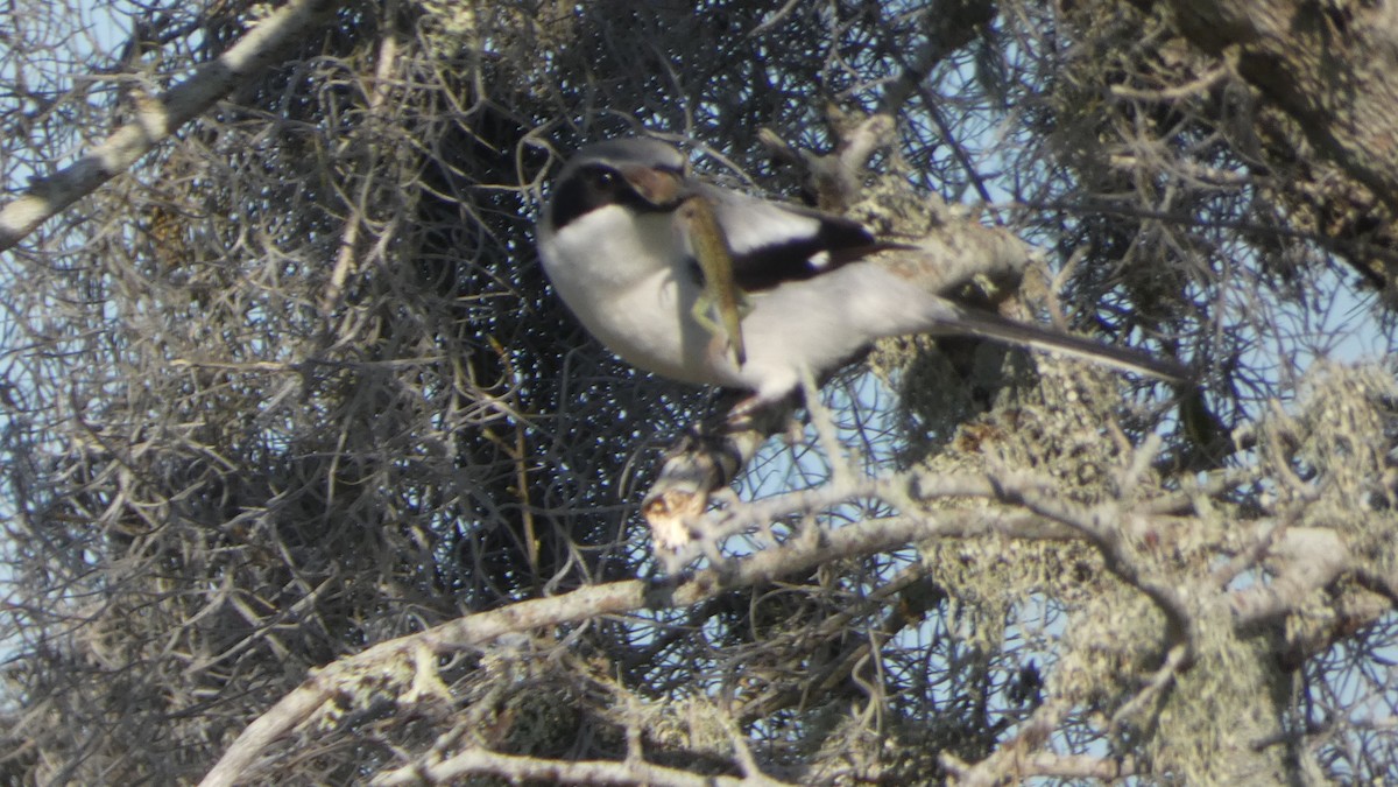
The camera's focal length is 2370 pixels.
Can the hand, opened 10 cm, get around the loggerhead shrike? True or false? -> true
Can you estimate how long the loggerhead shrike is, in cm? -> It's 20.5 cm long.
